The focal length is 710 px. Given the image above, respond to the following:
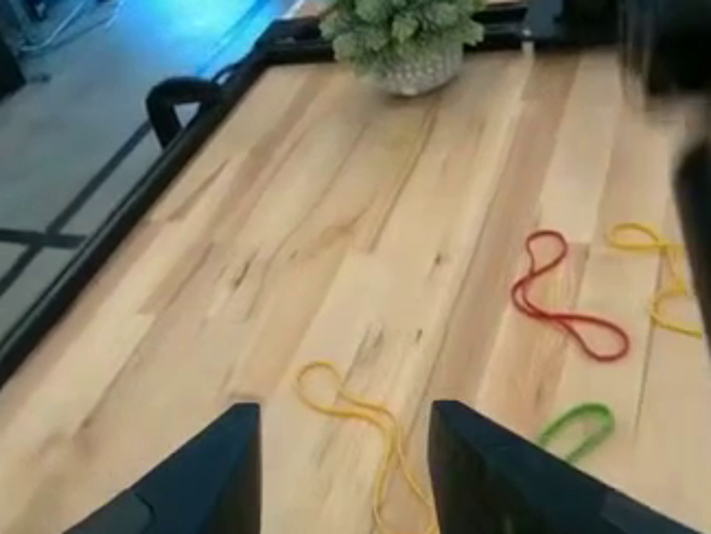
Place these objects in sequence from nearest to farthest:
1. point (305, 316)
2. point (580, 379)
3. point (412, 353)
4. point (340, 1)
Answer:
1. point (580, 379)
2. point (412, 353)
3. point (305, 316)
4. point (340, 1)

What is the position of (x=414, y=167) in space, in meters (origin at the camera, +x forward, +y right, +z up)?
(0.634, 0.049, 0.086)

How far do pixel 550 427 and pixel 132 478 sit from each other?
0.847 feet

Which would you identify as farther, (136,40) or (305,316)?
(136,40)

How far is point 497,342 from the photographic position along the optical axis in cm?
46.4

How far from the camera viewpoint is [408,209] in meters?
0.592

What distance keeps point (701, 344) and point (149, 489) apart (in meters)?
0.424

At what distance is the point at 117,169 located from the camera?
101.65 inches

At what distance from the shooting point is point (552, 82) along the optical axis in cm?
69.2

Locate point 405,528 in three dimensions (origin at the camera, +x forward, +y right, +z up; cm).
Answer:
(37.7, 2.6, -14.1)

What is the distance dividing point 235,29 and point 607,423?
3287mm

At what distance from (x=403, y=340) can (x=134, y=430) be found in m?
0.193

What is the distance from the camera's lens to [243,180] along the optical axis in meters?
0.679

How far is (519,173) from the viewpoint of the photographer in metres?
0.596

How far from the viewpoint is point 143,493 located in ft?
0.231

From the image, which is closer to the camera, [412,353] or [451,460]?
[451,460]

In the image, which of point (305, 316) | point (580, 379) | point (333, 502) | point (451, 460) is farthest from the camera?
point (305, 316)

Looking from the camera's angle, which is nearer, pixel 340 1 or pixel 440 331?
pixel 440 331

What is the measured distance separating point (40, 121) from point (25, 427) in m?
2.971

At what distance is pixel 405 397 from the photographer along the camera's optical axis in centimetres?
44.5

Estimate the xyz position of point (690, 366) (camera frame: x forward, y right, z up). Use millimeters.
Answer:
(422, 191, -58)

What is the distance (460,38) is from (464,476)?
0.631 metres

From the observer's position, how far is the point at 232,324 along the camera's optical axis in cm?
52.7
